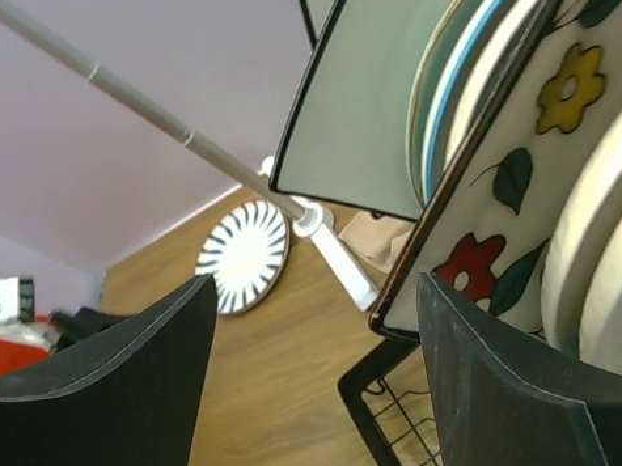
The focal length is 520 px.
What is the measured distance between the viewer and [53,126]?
822 mm

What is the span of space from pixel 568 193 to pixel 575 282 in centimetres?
5.0

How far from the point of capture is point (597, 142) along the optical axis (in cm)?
19.4

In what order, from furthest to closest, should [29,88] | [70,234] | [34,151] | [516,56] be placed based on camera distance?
1. [70,234]
2. [34,151]
3. [29,88]
4. [516,56]

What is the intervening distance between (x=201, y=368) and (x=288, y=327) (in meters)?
0.60

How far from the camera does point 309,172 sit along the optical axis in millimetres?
264

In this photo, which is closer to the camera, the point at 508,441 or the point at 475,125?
the point at 508,441

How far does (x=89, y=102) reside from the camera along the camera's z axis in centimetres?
79.1

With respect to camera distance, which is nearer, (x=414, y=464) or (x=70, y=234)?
(x=414, y=464)

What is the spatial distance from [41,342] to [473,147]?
396mm

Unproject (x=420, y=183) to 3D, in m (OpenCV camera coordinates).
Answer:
(0.055, -0.025, 0.256)

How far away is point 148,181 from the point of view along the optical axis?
93.6cm

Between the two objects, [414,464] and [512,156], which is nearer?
[512,156]

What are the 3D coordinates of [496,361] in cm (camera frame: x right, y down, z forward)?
(3.0, 2.1, 8.3)

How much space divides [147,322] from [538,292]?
0.18m

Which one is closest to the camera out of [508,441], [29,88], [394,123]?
[508,441]

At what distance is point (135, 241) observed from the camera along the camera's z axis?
1.07m

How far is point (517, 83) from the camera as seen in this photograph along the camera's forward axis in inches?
6.11

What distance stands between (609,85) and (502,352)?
143 mm

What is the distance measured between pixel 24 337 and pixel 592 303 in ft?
1.39

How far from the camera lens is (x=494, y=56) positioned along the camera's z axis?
190mm

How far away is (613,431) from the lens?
0.151ft

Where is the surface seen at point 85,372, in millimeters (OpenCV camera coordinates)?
(-36, 22, 84)
